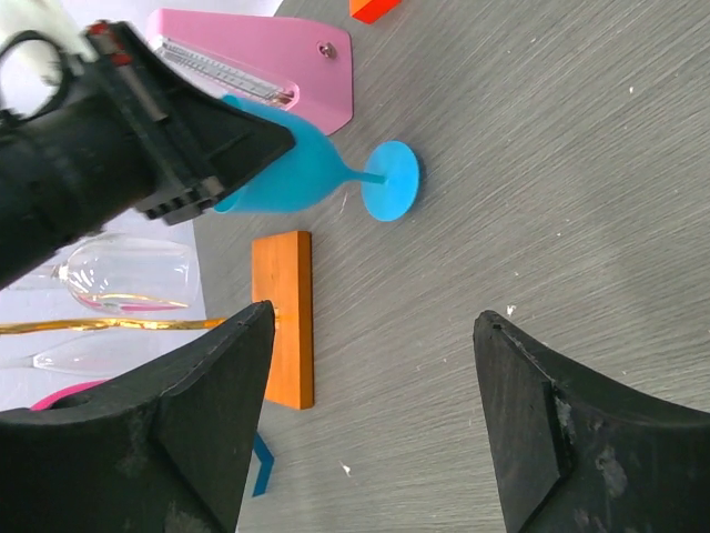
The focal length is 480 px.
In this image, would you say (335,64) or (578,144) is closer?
(578,144)

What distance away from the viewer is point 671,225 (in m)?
0.28

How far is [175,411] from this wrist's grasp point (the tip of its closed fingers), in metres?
0.08

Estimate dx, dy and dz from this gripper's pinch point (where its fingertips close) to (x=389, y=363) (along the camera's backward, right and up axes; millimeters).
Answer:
(-322, 30, -78)

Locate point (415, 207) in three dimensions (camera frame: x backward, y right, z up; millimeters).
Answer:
(-448, 57, 56)

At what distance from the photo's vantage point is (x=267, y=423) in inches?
26.25

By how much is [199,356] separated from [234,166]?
0.20 metres

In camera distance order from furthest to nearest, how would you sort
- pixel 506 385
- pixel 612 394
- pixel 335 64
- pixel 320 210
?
pixel 320 210 > pixel 335 64 > pixel 506 385 > pixel 612 394

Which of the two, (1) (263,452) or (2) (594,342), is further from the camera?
(1) (263,452)

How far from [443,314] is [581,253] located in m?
0.14

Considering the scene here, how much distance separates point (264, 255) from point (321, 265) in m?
0.10

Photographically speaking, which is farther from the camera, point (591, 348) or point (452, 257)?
point (452, 257)

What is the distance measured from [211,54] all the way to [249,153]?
0.21m

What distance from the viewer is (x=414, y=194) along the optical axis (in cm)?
41.9

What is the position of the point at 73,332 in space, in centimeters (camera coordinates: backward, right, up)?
(-55.7, -31.7, -7.5)

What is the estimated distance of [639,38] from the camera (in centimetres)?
29.2

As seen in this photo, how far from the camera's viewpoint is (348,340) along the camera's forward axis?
52.4 centimetres

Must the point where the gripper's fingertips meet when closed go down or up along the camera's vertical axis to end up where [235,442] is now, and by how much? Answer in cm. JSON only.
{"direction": "down", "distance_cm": 2.5}

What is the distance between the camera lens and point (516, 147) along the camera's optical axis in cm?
36.3

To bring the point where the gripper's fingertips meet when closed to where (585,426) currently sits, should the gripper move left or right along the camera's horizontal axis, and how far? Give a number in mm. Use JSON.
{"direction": "right", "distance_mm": 29}

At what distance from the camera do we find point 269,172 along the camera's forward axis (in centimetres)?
32.6

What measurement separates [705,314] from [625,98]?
0.471 feet

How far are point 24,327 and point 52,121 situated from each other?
0.31m

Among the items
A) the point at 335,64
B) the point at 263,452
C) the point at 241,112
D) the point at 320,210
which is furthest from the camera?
the point at 263,452

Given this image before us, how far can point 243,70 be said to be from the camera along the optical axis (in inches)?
18.64

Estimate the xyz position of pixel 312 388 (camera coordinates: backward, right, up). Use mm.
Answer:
(-574, -50, -144)

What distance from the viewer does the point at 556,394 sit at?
0.08 m
